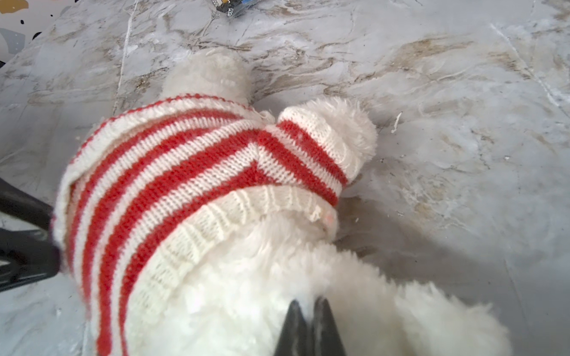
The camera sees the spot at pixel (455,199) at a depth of 17.5cm.
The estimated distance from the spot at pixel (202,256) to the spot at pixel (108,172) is 6.1cm.
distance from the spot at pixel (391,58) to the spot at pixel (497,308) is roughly 18.4cm
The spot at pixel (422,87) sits 21.4cm from the camera.
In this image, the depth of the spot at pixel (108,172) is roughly 13.4cm.
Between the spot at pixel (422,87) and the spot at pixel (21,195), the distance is 25.4cm.
